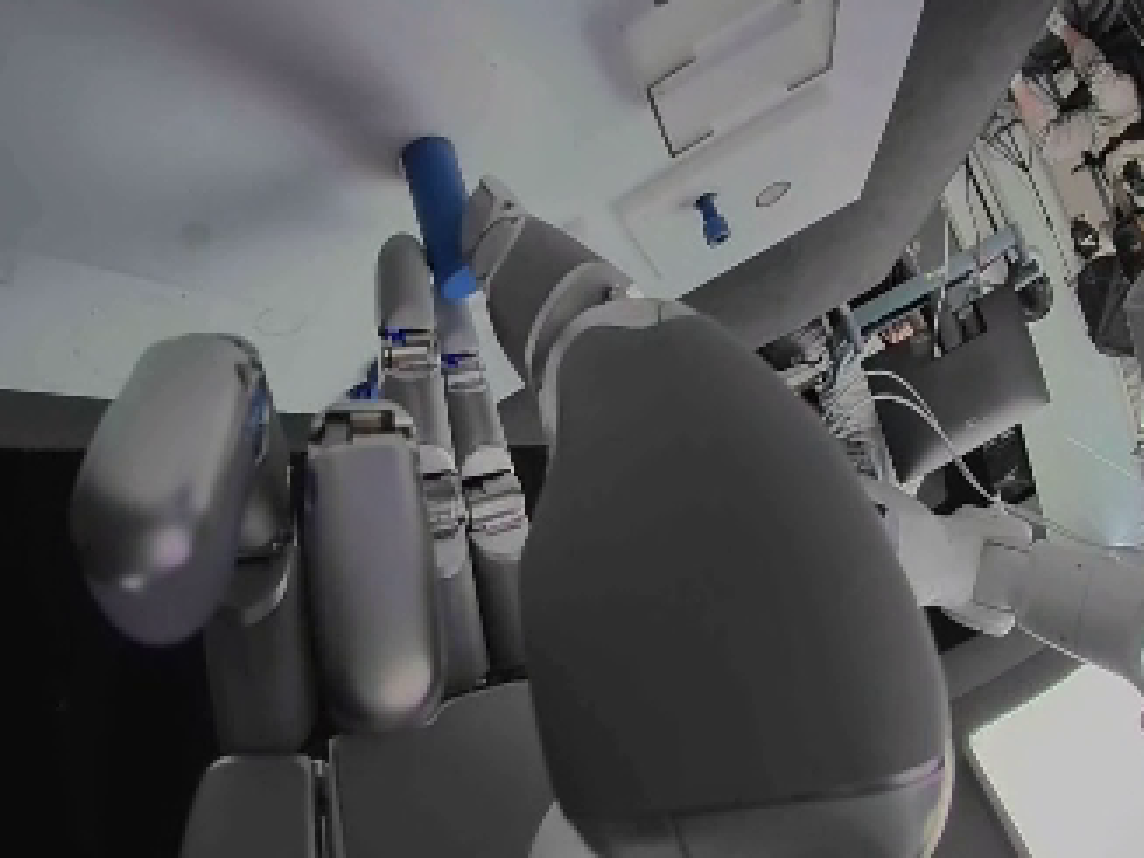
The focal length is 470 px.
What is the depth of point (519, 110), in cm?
14.6
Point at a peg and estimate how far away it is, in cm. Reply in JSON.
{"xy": [439, 201], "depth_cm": 12.4}
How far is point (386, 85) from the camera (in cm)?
11.6
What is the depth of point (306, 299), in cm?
18.3
